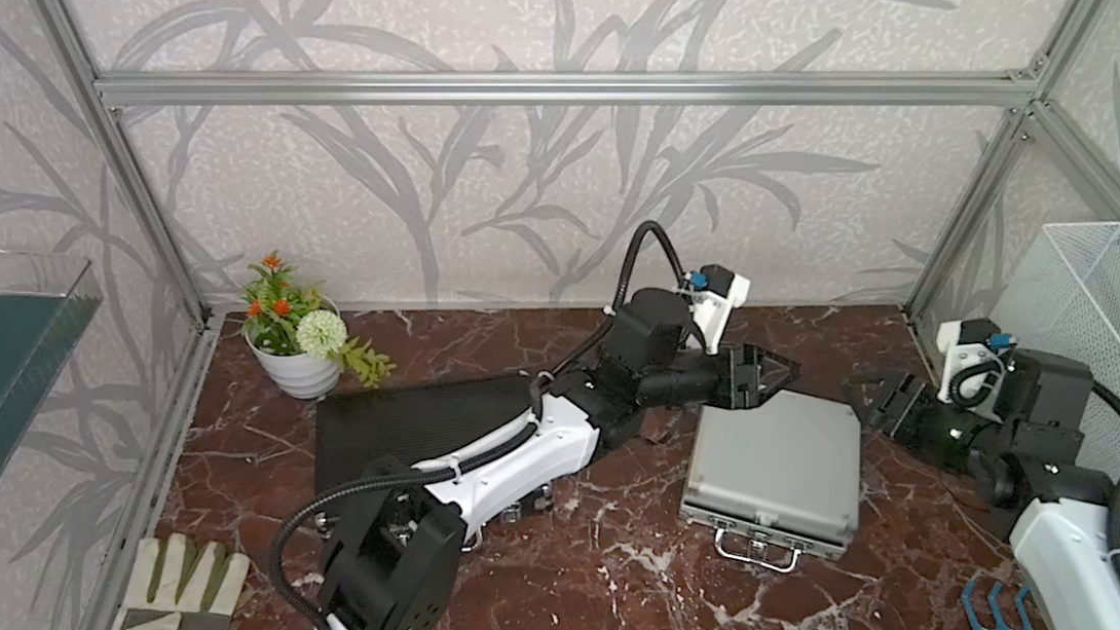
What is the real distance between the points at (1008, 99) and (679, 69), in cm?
41.5
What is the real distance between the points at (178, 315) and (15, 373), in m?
0.588
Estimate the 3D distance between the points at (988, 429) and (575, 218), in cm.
64.3
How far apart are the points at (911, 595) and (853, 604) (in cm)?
7.3
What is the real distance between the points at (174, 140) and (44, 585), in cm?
59.2
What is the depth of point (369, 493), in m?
0.572
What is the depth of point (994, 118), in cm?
101.7
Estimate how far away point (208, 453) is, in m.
1.062
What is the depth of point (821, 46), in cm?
94.4
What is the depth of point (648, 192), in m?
1.114
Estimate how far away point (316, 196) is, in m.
1.108
